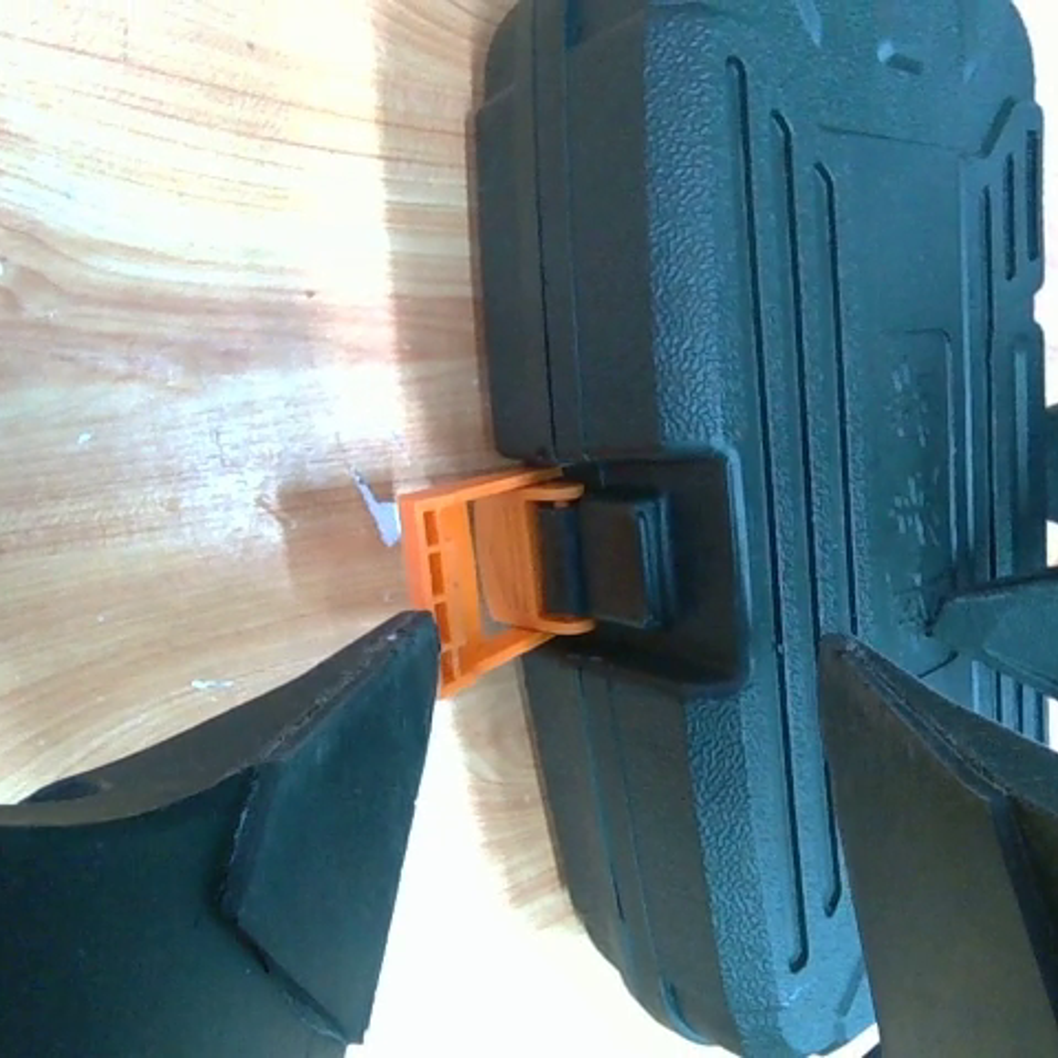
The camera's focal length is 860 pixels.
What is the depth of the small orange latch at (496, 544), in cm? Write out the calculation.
Real span ≈ 3.7 cm
Edge pixels: (482, 476), (520, 653)
Apparent span = √((520 − 482)² + (653 − 476)²) = 181 px
Distance = focal length × real span ÷ apparent span = 860 × 3.7 ÷ 181 = 17.6 cm
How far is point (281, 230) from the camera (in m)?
0.163
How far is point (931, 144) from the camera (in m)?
0.186
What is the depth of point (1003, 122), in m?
0.202
